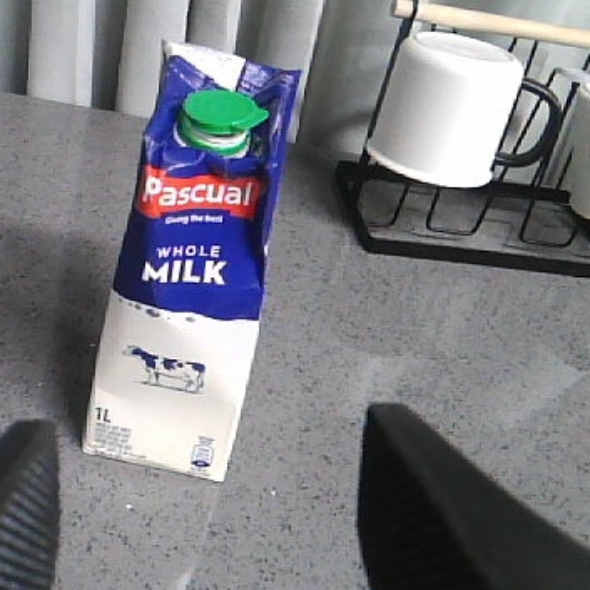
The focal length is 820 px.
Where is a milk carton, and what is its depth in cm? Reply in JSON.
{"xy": [189, 281], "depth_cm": 35.4}
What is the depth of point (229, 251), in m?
0.35
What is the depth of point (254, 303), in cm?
36.1
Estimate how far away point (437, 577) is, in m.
0.09
